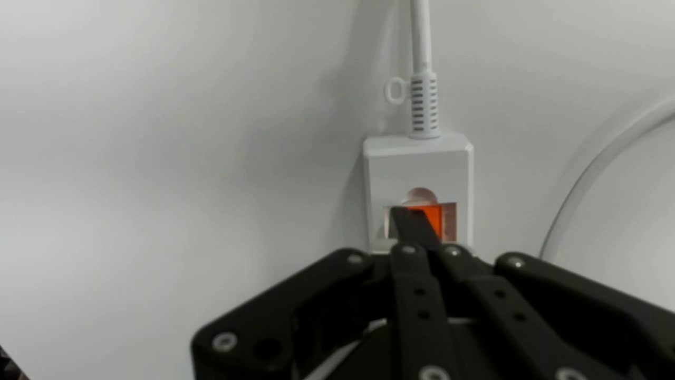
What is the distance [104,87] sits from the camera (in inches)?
8.48

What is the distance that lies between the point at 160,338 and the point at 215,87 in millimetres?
175

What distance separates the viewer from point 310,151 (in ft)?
0.710

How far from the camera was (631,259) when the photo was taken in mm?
218

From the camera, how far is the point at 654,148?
0.198 metres

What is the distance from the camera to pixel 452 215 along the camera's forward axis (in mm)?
191

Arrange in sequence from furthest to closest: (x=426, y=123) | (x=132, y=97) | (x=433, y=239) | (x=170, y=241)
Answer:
(x=170, y=241) → (x=132, y=97) → (x=426, y=123) → (x=433, y=239)

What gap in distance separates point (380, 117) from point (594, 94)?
0.107 metres

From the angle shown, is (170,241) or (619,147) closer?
(619,147)

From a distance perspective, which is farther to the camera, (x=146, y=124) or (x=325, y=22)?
(x=146, y=124)

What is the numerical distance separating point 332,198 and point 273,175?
36mm

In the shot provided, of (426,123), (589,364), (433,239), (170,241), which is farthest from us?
(170,241)

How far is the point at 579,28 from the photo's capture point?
0.185 m

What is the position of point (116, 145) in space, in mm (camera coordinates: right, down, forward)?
(-129, -27, 225)

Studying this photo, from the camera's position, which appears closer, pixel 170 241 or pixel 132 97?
pixel 132 97

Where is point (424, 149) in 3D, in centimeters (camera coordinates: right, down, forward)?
(4.0, -2.0, 18.2)

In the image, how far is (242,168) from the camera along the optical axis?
22.3 centimetres

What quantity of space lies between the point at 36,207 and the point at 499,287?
272mm

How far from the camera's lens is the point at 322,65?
20.2 centimetres

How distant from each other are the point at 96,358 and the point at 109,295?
0.182ft

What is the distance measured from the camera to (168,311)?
257 millimetres

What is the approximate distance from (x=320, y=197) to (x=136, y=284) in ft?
0.450

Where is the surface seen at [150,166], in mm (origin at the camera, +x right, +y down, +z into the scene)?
(-111, -15, 227)
